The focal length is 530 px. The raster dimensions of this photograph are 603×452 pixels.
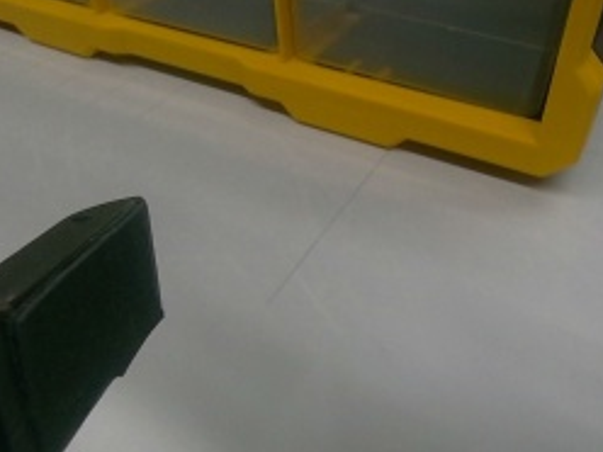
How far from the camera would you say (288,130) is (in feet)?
0.822

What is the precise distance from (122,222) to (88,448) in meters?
0.103

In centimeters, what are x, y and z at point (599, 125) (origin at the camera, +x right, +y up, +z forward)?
(14.3, 4.8, 23.5)

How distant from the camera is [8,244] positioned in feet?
0.686

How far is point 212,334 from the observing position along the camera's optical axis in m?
0.172

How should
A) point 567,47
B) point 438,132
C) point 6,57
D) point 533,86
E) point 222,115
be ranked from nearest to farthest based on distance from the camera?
point 567,47 < point 533,86 < point 438,132 < point 222,115 < point 6,57

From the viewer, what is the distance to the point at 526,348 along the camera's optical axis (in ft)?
0.516

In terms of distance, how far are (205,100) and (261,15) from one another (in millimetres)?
55

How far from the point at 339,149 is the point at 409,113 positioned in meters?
0.038

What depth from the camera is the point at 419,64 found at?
0.697ft

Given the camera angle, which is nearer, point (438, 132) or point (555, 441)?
point (555, 441)

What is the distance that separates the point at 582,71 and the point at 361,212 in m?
0.094

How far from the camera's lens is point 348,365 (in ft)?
0.525

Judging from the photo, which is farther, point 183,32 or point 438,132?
point 183,32

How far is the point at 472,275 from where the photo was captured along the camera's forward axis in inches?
7.04

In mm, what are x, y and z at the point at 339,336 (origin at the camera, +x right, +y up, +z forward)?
(12, -34, 167)

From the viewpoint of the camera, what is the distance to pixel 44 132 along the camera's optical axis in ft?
0.860

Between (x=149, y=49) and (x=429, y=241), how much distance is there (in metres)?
0.184

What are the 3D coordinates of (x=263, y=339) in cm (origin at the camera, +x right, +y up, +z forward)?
(-1.1, -3.5, 17.0)

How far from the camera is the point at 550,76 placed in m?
0.183

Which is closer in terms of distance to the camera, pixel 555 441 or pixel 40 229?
pixel 555 441

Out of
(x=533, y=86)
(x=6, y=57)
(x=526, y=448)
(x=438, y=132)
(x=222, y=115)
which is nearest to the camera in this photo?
(x=526, y=448)
